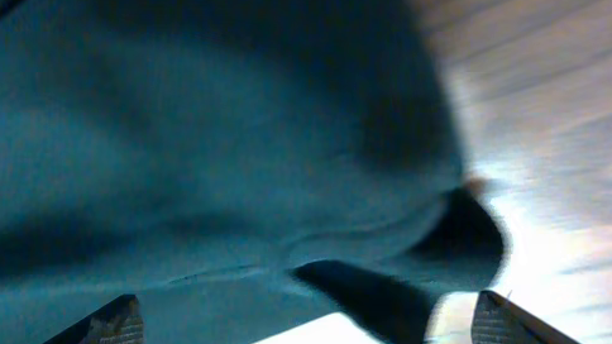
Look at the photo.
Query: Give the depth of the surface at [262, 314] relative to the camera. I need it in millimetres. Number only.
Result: 154
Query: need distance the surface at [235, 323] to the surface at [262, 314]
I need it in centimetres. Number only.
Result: 1.2
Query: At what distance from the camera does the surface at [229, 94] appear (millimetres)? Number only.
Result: 112
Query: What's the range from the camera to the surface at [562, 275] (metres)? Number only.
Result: 0.137
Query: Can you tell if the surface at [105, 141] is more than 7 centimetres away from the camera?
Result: yep
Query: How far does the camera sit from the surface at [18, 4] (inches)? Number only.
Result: 4.1
